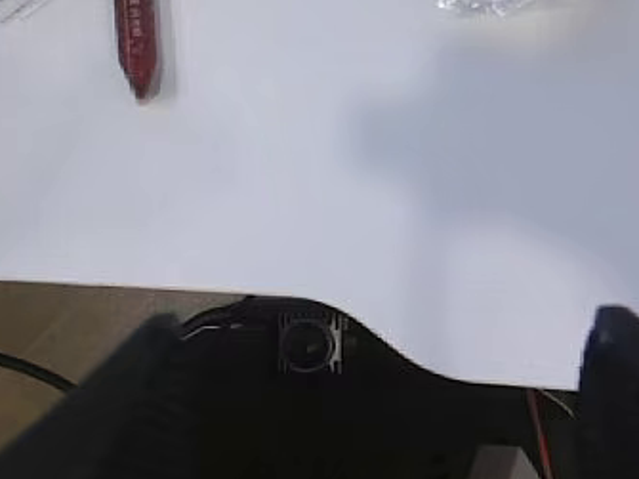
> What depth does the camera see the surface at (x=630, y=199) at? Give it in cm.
30.6
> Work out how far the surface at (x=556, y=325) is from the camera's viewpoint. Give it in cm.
31.4
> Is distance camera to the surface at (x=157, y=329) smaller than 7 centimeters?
no
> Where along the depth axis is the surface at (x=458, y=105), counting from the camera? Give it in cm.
32.2
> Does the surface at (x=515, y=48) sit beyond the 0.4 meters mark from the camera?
no
